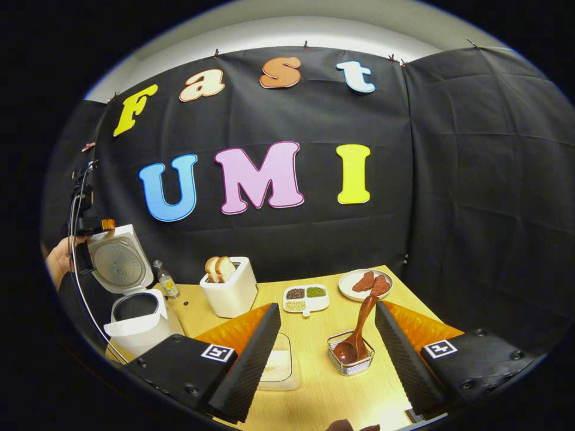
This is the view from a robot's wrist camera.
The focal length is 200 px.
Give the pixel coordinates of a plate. x=349, y=286
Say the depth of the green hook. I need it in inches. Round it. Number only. Not in the image
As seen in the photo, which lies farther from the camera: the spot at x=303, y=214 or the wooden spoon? spot at x=303, y=214
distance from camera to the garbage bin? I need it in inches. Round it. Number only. Not in the image
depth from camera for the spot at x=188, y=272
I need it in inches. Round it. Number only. 34
